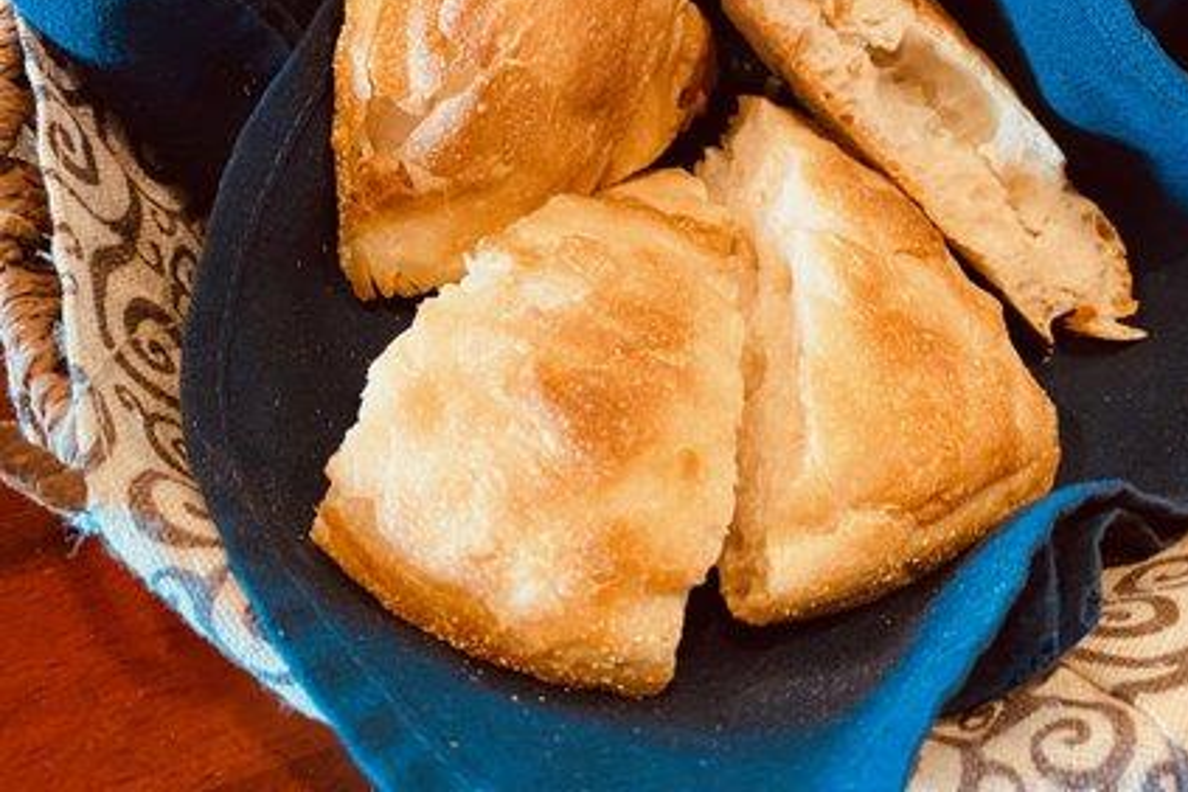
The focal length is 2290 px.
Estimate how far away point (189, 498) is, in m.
0.430
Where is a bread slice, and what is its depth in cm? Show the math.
Position in the image: (554, 442)
Endpoints: (464, 650), (678, 172)
Apparent size = sqrt((678 - 464)**2 + (650 - 172)**2) = 524 px
Physical size ~ 9.8 cm
Distance from the camera = focal length * physical size / apparent size = 2290 * 9.8 / 524 = 42.8 cm
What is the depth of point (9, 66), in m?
0.477
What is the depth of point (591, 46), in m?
0.473
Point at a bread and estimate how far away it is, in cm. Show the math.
Position in the image: (860, 386)
Endpoints: (793, 116), (894, 582)
Apparent size = sqrt((894 - 793)**2 + (582 - 116)**2) = 477 px
Physical size ~ 9.5 cm
Distance from the camera = focal length * physical size / apparent size = 2290 * 9.5 / 477 = 45.6 cm
